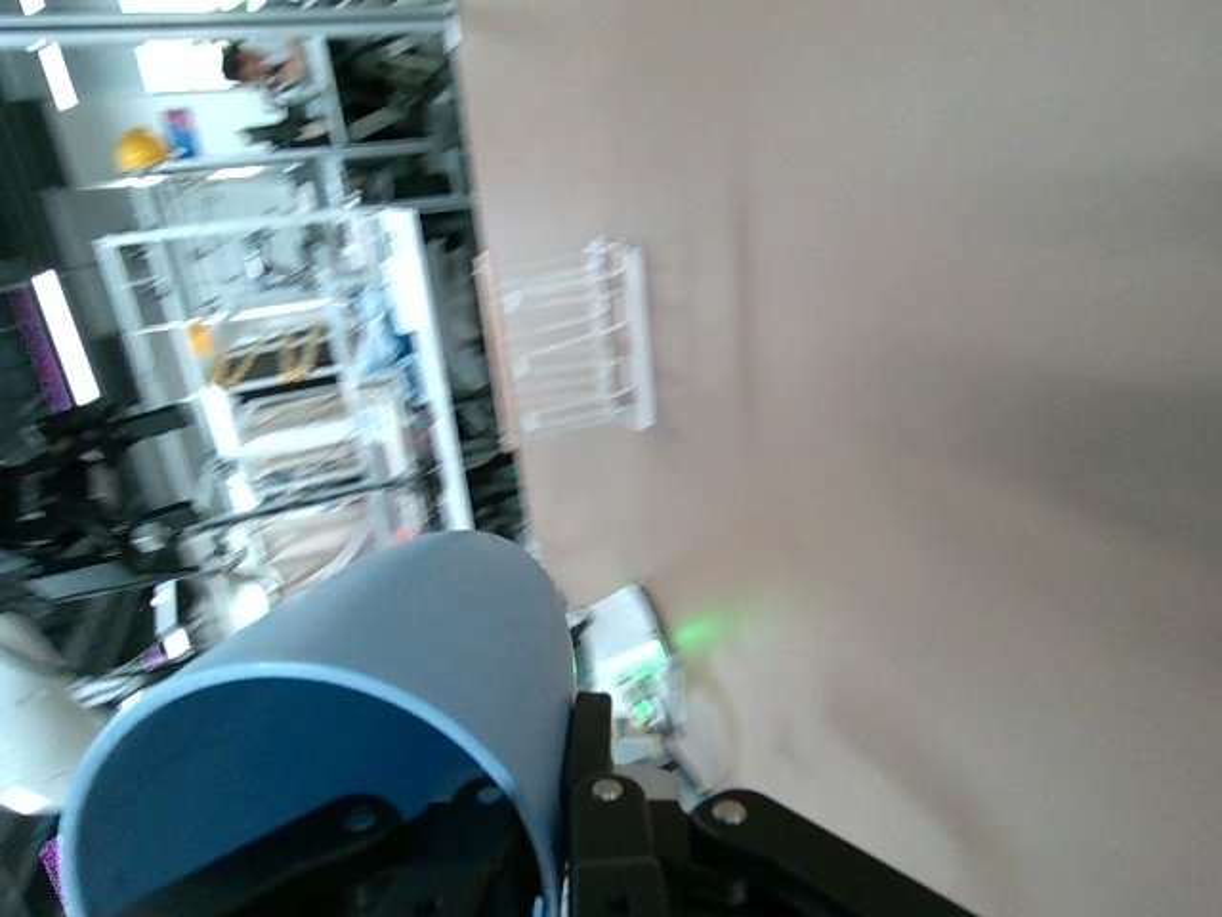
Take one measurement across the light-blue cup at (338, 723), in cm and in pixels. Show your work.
True size ≈ 7.3 cm
Opposite edges: (106, 726), (565, 722)
Size in the image = √((565 - 106)² + (726 - 722)²) = 459 px
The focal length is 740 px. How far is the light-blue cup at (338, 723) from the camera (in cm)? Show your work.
Distance from the camera = focal length · true size / size in the image = 740 · 7.3 / 459 = 11.8 cm
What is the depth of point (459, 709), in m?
0.109
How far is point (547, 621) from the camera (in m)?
0.157
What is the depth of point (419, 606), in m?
0.130
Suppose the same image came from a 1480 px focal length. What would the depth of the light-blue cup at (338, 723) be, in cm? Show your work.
Distance from the camera = focal length · true size / size in the image = 1480 · 7.3 / 459 = 23.5 cm
